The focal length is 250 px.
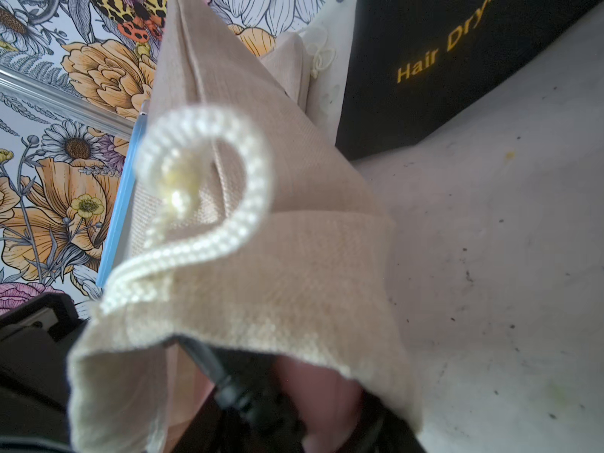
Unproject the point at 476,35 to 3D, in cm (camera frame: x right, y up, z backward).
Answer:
(10.9, 11.1, -16.7)

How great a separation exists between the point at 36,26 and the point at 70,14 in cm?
8.9

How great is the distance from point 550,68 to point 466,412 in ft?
0.598

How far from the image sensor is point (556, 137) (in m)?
0.139

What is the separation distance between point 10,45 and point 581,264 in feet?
2.940

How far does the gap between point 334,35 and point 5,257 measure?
774 millimetres

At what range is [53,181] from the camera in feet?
1.982

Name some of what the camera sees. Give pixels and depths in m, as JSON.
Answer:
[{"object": "black pouch", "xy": [487, 78], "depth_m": 0.158}, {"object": "pink hair dryer", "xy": [314, 392], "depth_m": 0.063}]

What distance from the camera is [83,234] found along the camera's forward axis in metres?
0.622

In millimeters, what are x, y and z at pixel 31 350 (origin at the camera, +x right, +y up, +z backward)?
(-124, -53, -110)

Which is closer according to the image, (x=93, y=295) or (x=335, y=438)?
(x=335, y=438)

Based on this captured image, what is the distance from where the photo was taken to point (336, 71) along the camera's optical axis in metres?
0.317

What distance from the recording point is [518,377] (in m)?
0.126

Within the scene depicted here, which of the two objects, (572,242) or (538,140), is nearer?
(572,242)

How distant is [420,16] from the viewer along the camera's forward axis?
0.226 metres

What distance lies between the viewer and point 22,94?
0.585 metres

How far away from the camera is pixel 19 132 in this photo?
58.2 cm

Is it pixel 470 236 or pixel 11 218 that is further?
pixel 11 218
